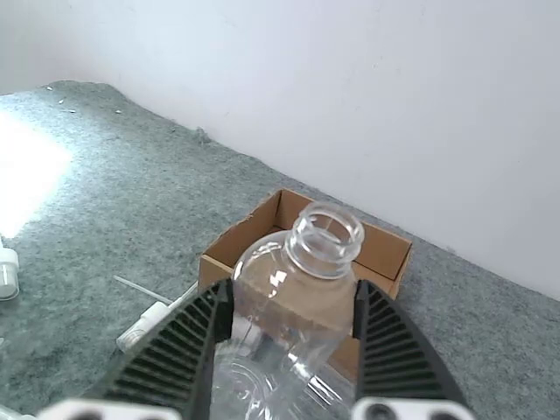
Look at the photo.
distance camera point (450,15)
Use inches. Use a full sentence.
In this image, the depth of point (450,15) is roughly 15 in.
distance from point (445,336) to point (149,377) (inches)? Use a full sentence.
Point (445,336) and point (149,377) sit about 13 in from each other.
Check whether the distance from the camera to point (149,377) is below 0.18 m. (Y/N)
Y.
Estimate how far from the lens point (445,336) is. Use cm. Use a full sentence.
The camera is separated from point (445,336) by 37 cm.
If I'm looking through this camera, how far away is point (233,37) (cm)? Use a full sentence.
Point (233,37) is at a depth of 52 cm.
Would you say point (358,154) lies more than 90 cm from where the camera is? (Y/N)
N.
